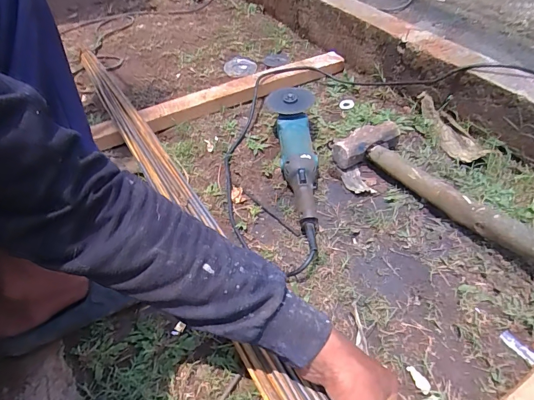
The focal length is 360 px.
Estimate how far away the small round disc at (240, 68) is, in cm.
100.7
